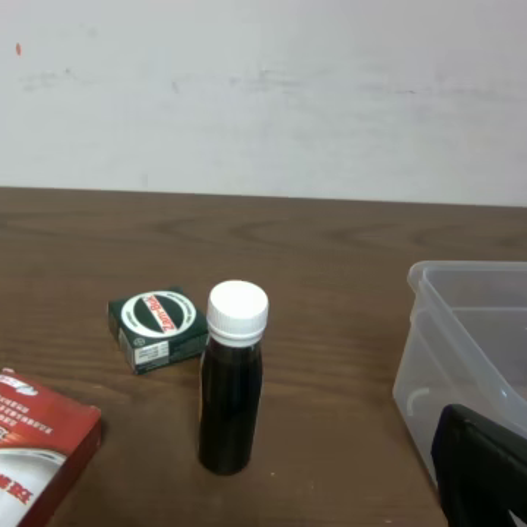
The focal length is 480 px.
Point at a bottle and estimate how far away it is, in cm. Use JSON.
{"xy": [239, 305], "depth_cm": 22.9}
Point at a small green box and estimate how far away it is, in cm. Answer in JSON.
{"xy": [157, 321], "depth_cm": 35.0}
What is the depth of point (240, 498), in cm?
26.4
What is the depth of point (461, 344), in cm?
23.2
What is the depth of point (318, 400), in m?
0.327
